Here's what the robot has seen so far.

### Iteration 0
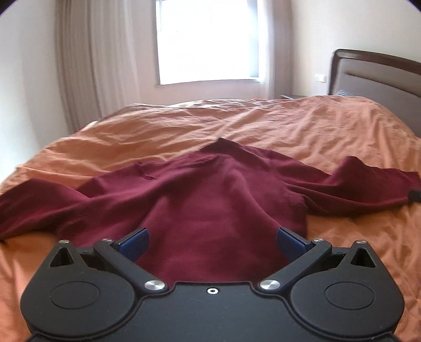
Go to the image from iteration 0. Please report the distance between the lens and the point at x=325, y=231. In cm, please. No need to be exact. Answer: 25 cm
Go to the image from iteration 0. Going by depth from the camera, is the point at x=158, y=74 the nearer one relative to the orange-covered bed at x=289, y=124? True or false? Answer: False

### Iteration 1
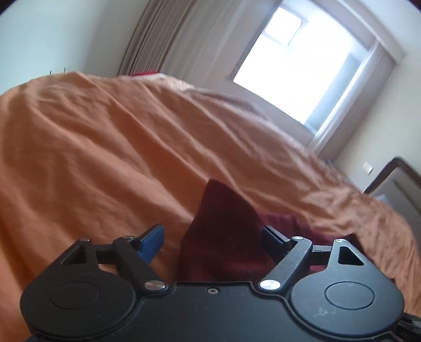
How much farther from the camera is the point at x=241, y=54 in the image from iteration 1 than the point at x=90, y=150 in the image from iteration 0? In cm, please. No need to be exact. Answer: 160 cm
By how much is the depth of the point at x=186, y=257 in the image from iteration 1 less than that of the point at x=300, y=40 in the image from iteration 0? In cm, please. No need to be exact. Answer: 182 cm
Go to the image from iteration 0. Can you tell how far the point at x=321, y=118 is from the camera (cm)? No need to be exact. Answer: 62 cm
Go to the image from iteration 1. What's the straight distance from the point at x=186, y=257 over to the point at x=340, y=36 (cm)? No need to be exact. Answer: 336 cm
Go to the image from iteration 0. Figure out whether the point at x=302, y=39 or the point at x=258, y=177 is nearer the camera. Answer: The point at x=258, y=177
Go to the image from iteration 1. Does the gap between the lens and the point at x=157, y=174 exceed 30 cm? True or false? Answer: False
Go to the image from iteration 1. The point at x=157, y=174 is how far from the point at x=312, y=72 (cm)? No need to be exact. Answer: 311 cm
